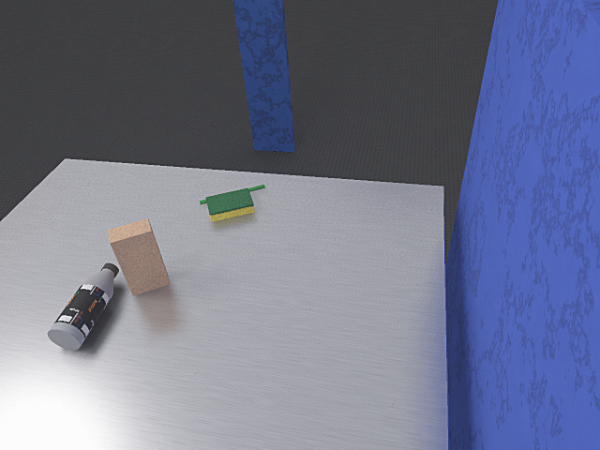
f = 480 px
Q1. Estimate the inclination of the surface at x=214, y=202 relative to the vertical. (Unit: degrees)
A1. 90 degrees

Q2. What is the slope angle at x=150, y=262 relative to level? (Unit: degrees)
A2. 90 degrees

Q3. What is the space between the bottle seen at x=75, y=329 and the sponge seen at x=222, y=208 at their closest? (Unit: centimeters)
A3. 22.2 centimeters

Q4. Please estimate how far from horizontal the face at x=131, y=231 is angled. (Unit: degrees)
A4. 1 degree

